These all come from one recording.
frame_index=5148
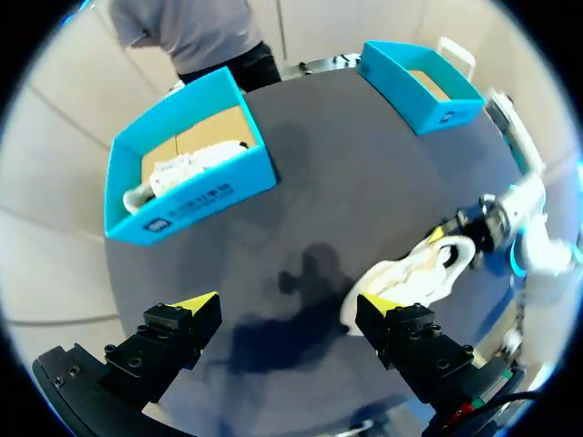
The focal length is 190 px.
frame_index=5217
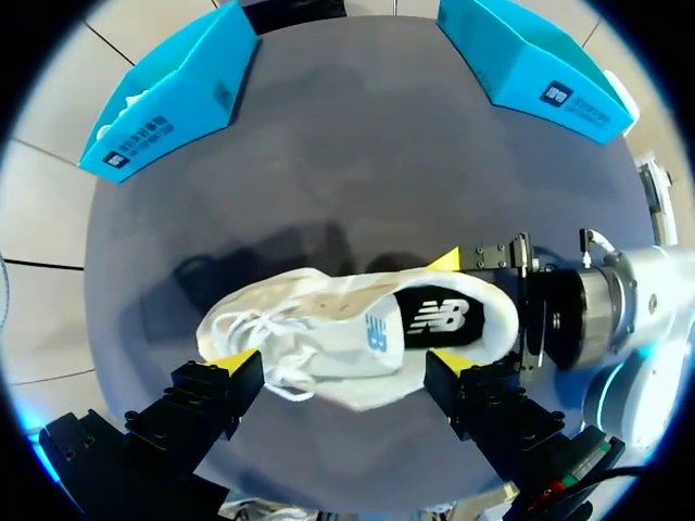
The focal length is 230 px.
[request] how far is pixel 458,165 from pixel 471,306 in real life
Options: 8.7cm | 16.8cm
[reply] 16.8cm
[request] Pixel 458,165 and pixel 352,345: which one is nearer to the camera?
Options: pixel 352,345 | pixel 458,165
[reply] pixel 352,345
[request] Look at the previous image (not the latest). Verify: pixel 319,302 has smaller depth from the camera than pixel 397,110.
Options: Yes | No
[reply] Yes
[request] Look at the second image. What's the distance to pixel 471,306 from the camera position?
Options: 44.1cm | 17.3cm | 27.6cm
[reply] 17.3cm
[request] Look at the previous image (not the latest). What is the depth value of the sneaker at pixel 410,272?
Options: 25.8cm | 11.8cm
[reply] 25.8cm
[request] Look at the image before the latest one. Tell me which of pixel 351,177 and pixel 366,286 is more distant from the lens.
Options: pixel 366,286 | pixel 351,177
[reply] pixel 351,177
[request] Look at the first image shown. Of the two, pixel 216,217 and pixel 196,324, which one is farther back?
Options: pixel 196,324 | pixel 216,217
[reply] pixel 216,217
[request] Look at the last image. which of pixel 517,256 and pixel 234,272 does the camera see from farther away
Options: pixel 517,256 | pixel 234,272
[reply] pixel 234,272
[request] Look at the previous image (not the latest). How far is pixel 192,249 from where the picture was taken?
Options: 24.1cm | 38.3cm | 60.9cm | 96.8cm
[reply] 38.3cm
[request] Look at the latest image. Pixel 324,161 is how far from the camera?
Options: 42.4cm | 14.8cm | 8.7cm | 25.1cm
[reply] 25.1cm
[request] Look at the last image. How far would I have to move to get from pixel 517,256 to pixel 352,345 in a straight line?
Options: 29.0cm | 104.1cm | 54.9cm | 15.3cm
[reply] 15.3cm
